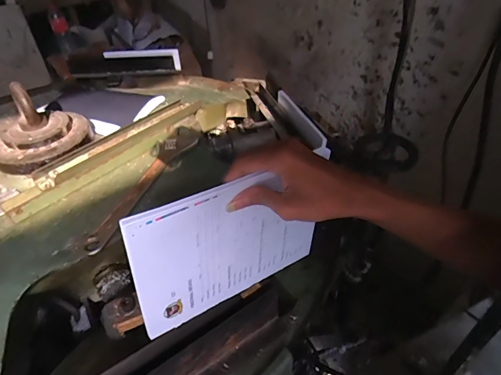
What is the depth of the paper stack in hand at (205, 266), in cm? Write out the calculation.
Edge pixels: (135, 287), (315, 223)
Physical size ≈ 21.6 cm
Apparent size = √((315 − 135)² + (287 − 223)²) = 191 px
Focal length ≈ 360 px
Depth = focal length × physical size / apparent size = 360 × 21.6 / 191 = 40.7 cm
